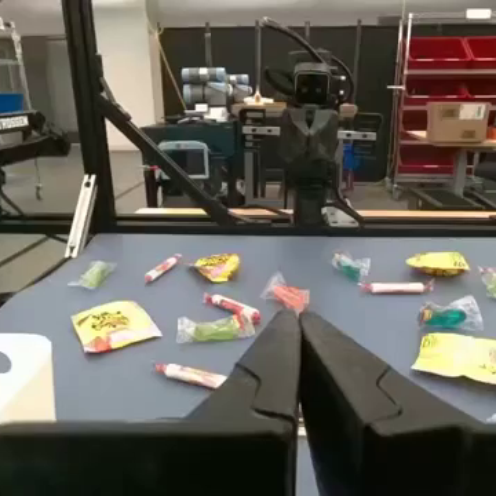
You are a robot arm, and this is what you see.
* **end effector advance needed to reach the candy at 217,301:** 0.368 m
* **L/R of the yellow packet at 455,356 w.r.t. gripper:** right
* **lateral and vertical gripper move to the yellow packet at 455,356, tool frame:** right by 0.166 m, down by 0.174 m
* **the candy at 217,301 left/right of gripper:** left
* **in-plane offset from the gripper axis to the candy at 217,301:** left by 0.059 m, down by 0.181 m
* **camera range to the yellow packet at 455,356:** 0.400 m
